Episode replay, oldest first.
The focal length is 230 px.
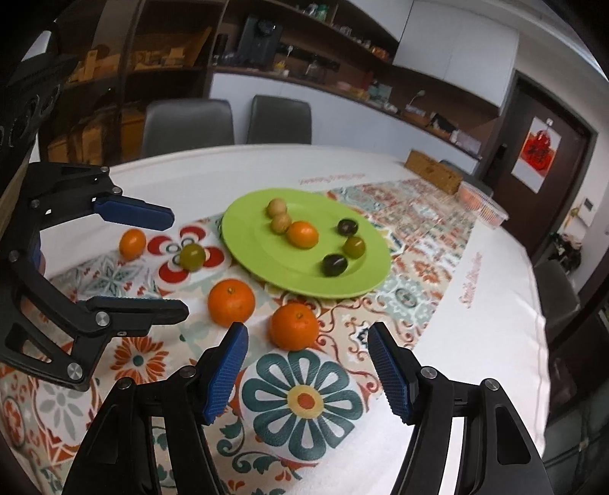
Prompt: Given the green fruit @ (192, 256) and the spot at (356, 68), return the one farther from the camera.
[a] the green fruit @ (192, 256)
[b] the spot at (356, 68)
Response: [b] the spot at (356, 68)

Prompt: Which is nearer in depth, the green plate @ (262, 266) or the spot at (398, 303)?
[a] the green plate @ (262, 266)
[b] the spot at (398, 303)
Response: [a] the green plate @ (262, 266)

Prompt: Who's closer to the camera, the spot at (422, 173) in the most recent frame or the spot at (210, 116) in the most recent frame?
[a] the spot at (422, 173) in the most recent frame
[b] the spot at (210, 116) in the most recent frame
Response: [b] the spot at (210, 116) in the most recent frame

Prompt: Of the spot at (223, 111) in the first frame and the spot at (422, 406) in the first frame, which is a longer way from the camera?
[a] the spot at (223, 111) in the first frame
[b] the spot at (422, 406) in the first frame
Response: [a] the spot at (223, 111) in the first frame

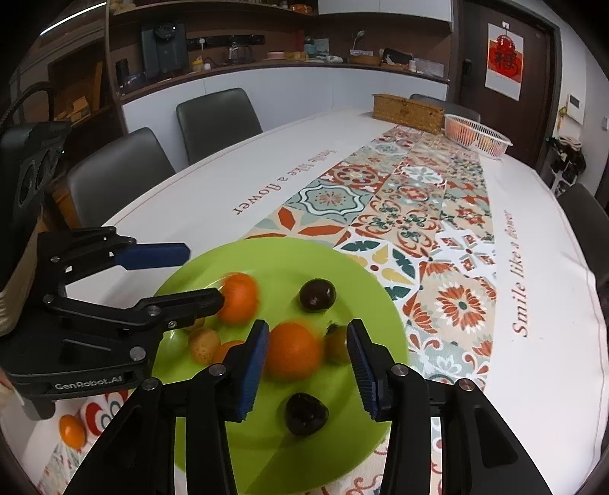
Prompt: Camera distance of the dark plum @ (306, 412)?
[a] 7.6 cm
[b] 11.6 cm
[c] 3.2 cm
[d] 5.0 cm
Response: [b] 11.6 cm

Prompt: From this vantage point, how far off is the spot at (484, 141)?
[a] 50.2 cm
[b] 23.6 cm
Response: [a] 50.2 cm

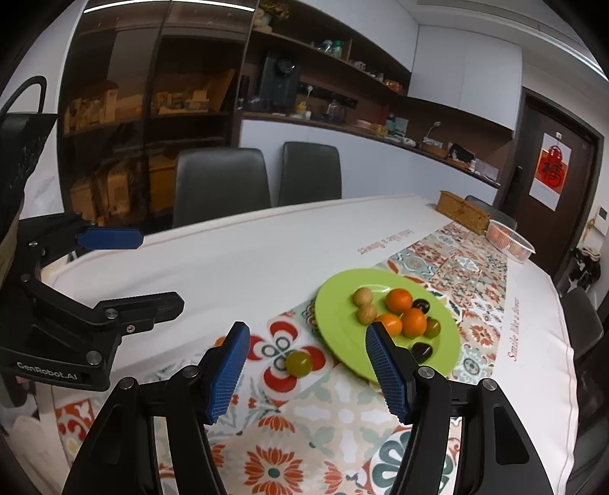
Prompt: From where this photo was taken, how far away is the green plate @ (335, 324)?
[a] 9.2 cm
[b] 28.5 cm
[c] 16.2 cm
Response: [b] 28.5 cm

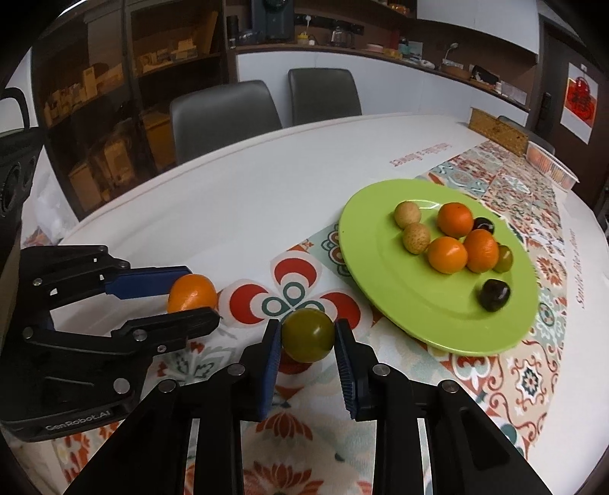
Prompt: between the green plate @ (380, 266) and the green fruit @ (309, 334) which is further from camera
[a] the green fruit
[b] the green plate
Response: [b] the green plate

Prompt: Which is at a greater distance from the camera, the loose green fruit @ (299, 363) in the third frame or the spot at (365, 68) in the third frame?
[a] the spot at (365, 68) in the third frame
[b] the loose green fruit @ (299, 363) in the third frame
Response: [a] the spot at (365, 68) in the third frame

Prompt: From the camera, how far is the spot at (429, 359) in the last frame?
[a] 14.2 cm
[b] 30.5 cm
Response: [a] 14.2 cm

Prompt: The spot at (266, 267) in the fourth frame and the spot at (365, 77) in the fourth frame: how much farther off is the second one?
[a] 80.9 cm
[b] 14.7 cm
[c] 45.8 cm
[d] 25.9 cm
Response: [a] 80.9 cm

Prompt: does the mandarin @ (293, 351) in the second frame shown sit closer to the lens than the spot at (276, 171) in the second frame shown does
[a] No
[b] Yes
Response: [b] Yes

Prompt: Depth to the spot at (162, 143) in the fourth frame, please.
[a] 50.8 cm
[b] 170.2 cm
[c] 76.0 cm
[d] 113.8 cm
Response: [c] 76.0 cm

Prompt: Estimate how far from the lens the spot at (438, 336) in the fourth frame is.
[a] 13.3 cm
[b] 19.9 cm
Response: [a] 13.3 cm

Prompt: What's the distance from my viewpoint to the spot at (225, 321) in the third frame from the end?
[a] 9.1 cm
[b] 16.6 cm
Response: [b] 16.6 cm

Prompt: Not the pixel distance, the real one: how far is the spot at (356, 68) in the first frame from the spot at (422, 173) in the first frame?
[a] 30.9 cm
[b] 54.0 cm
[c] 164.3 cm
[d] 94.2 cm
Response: [c] 164.3 cm

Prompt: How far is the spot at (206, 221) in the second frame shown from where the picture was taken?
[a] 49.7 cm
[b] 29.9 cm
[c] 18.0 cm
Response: [b] 29.9 cm

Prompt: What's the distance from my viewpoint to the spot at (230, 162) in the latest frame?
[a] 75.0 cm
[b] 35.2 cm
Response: [b] 35.2 cm

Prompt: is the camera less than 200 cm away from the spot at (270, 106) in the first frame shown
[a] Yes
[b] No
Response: [a] Yes

